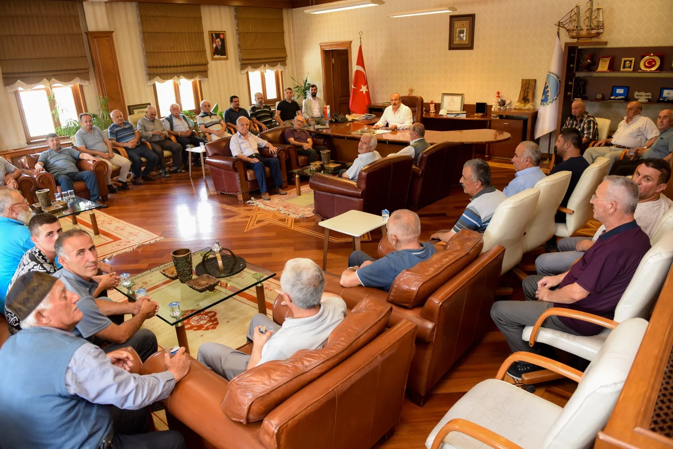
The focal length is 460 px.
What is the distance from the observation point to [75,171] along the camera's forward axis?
21.1 feet

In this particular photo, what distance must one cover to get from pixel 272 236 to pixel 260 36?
6911 mm

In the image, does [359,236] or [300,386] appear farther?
[359,236]

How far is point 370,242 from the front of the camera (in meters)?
4.97

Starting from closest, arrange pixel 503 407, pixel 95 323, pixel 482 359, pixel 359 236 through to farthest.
pixel 503 407, pixel 95 323, pixel 482 359, pixel 359 236

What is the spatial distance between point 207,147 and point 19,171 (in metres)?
2.38

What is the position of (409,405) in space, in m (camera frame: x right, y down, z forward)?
(0.42, 1.04, 2.67)

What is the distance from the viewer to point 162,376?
1947 millimetres

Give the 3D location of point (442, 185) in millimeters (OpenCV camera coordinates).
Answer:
(1393, -510, 6090)

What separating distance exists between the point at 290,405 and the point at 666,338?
1.15 m

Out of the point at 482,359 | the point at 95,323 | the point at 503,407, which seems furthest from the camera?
the point at 482,359

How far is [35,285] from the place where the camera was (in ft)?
5.78

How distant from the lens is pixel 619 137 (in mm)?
6047

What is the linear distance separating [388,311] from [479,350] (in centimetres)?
131

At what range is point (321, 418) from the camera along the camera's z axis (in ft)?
5.54

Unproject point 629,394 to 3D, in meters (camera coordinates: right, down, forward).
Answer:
(0.68, 0.40, 1.08)

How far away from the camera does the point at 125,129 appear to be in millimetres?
7547

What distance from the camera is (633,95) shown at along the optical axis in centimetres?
685

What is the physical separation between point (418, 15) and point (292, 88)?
3789 millimetres

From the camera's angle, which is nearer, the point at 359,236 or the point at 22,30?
the point at 359,236

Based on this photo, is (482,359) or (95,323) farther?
(482,359)

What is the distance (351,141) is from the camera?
737 cm

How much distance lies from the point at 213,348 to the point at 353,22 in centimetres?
930
